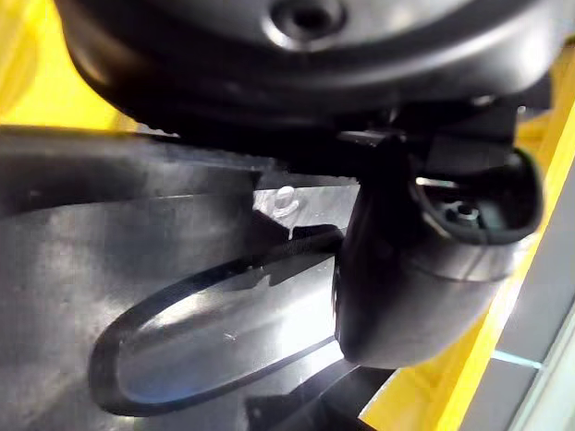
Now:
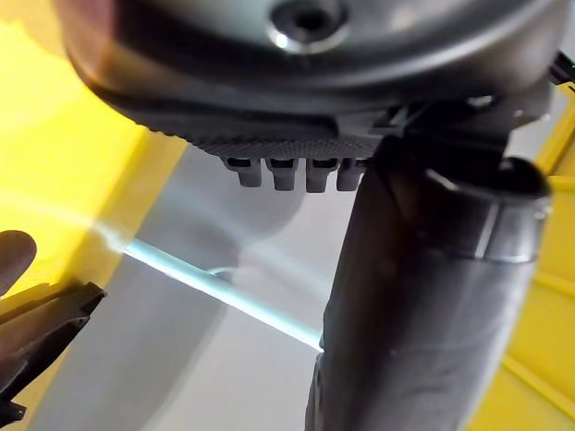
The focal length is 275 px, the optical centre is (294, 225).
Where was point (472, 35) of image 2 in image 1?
on the gripper
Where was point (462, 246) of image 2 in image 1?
on the gripper
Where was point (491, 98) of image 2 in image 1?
on the gripper
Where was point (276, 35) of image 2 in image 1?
moved
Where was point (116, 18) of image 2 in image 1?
on the gripper
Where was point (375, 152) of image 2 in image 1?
on the gripper
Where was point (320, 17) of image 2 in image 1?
on the gripper
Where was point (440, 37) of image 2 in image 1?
on the gripper
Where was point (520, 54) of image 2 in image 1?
on the gripper
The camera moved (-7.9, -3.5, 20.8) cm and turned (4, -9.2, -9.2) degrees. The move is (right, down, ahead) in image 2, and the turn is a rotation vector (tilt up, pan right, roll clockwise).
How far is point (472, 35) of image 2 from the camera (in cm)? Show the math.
In image 1: it moves with the camera, so can't triangulate
Estimated depth ≈ 4.0 cm
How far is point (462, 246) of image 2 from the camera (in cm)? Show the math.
In image 1: it moves with the camera, so can't triangulate
Estimated depth ≈ 4.4 cm
